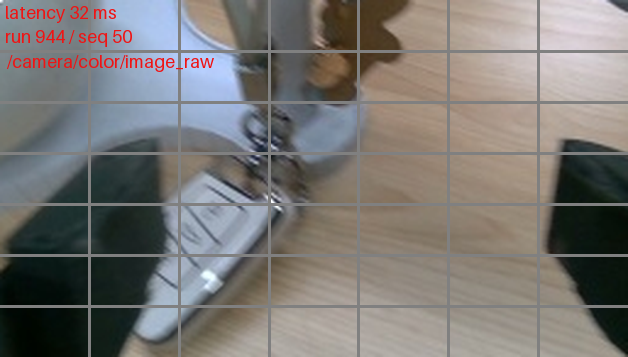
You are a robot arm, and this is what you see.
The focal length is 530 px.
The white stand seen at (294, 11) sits seventeen centimetres from the camera.
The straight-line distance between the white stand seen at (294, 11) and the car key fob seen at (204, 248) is eight centimetres.
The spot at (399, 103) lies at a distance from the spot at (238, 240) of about ten centimetres.
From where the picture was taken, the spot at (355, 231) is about twenty centimetres away.
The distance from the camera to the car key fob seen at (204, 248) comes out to seventeen centimetres.
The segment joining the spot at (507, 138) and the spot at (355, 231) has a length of eight centimetres.
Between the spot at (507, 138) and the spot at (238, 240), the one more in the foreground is the spot at (238, 240).
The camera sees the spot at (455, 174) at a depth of twenty-one centimetres.
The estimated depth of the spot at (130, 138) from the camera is twenty-two centimetres.
